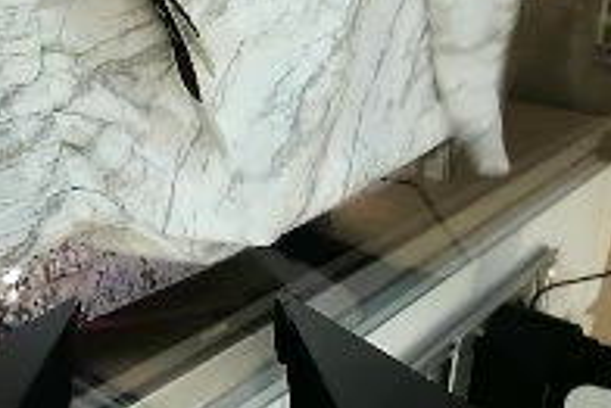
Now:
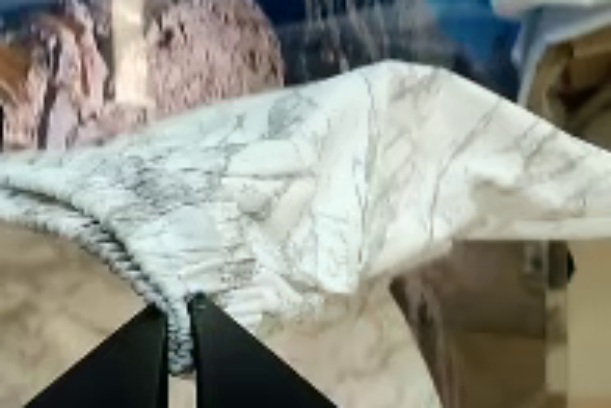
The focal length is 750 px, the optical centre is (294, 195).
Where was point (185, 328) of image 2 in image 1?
moved
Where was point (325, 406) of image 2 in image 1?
on the gripper
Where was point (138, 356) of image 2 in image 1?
on the gripper
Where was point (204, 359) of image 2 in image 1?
on the gripper
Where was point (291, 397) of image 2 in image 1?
on the gripper
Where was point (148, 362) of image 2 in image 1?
on the gripper
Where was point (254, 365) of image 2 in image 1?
on the gripper
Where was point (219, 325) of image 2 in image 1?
on the gripper
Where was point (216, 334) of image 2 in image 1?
on the gripper
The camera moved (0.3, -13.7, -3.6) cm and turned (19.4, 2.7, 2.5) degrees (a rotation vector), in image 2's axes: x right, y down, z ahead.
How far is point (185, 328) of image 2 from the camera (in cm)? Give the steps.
Same point in image 1: it moved, so can't triangulate
Estimated depth ≈ 14.6 cm
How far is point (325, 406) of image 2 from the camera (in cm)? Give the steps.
Same point in image 1: it moves with the camera, so can't triangulate
Estimated depth ≈ 11.0 cm
